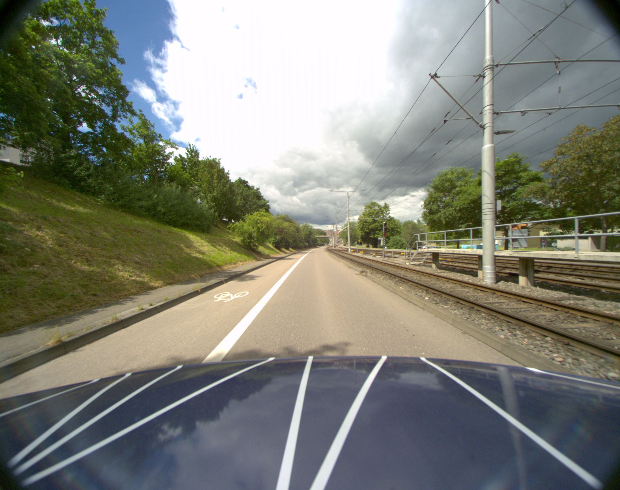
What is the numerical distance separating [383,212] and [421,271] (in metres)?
60.4

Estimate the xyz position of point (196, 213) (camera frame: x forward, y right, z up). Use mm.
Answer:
(19109, -10117, 3018)

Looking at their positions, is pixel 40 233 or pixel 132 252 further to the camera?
pixel 132 252

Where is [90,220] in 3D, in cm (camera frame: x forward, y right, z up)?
(956, -970, 117)

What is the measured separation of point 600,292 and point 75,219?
59.8 ft

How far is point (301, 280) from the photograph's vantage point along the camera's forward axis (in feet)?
34.3

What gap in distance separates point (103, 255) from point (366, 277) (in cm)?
1046

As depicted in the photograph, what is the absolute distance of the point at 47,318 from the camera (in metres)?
4.64

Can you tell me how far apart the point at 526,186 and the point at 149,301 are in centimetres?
2636

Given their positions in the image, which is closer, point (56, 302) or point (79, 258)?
point (56, 302)

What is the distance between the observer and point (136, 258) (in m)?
8.94

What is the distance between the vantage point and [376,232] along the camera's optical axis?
6708 cm

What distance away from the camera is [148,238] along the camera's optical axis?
36.2 feet

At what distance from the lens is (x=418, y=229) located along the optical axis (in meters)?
53.8

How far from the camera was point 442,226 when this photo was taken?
103ft

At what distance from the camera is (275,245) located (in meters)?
40.3

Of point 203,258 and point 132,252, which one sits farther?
point 203,258

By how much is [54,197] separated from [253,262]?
12.2 meters

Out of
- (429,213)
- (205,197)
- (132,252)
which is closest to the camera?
(132,252)

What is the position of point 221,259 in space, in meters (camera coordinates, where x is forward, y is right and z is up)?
(15.01, -6.17, -0.87)

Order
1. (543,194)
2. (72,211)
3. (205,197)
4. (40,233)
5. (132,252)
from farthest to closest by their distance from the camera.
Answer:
(205,197)
(543,194)
(72,211)
(132,252)
(40,233)

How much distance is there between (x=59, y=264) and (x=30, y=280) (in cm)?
108

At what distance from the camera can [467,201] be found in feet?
67.0
